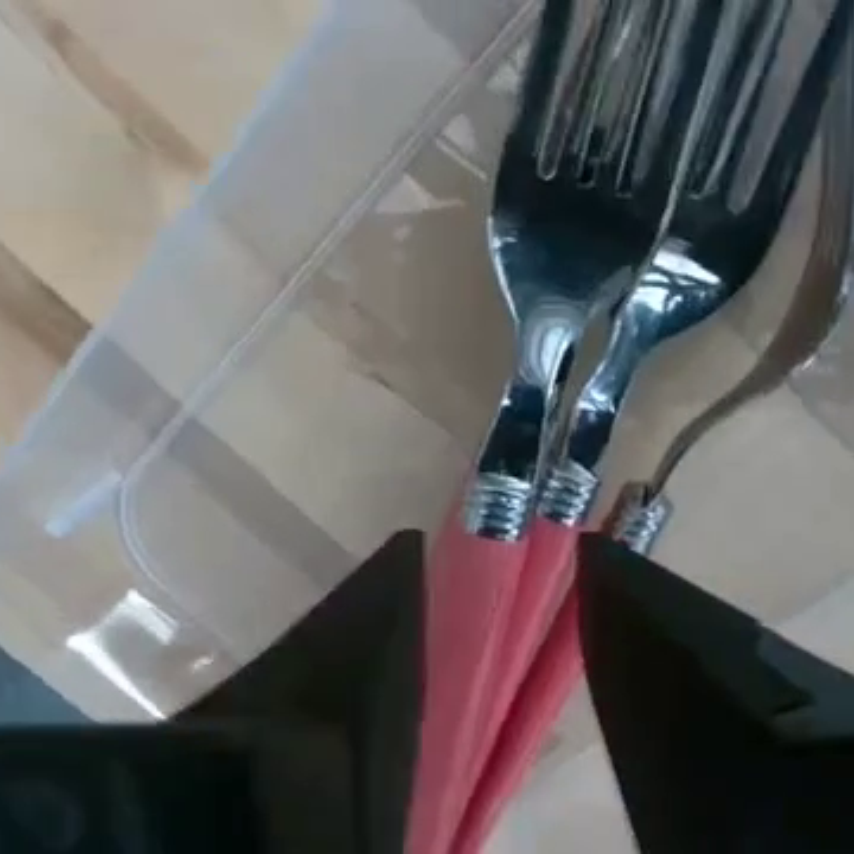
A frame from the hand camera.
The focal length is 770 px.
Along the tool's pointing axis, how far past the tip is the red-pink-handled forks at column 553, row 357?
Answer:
approx. 21mm
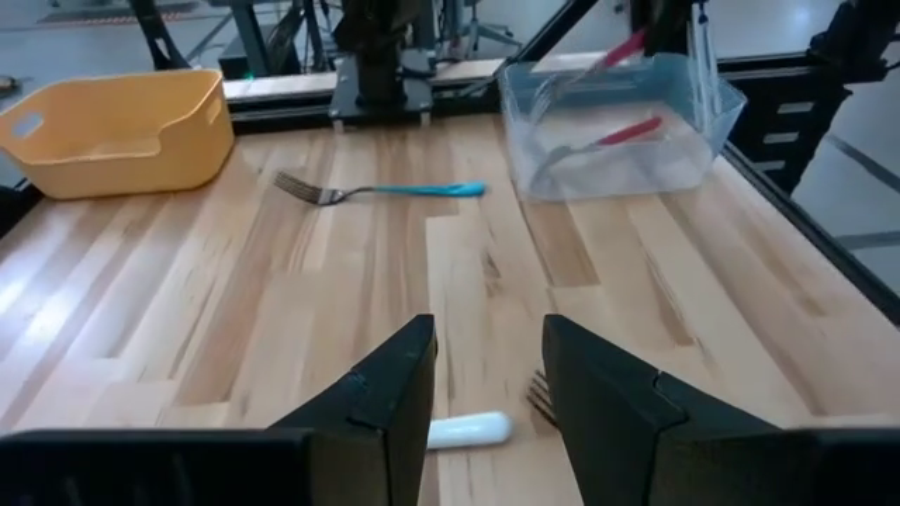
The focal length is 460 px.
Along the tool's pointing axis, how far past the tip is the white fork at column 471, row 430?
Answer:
approx. 115mm
